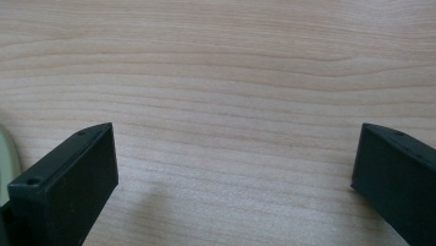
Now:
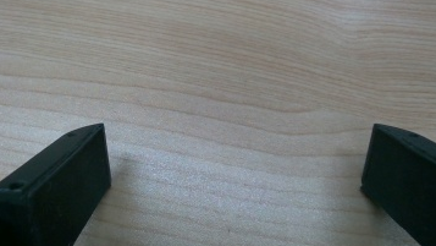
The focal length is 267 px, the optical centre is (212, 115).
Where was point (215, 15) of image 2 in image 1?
out of view
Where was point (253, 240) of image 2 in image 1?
[312, 151]
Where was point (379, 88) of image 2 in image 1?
[410, 37]
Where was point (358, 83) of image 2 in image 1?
[390, 35]
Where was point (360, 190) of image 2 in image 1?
moved
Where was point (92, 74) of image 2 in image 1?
[168, 47]
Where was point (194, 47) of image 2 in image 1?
[246, 21]
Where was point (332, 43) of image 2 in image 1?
[364, 8]
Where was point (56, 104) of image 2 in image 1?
[144, 69]
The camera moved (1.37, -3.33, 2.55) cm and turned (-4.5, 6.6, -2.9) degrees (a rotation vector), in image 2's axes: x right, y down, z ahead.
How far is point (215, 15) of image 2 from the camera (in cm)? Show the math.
Match in image 1: out of view, so can't triangulate
Depth ~ 13.3 cm
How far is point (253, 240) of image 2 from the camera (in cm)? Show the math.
Match in image 1: (312, 151)
Lens distortion: small
Corrected for the turn = (312, 151) rotated by (4.5, -6.6, 2.9) degrees = (276, 133)
Shift in y = 133 - 240 = -107 px
Pixels from centre = 133 - 115 = 18 px
Depth = (focal length * move down - pixels from centre * move ahead) / shift = (267 * (-3.33) - 18 * 2.55) / (-107) = (-889.11 - 45.9) / (-107) = -935.01 / (-107) = 8.7 cm
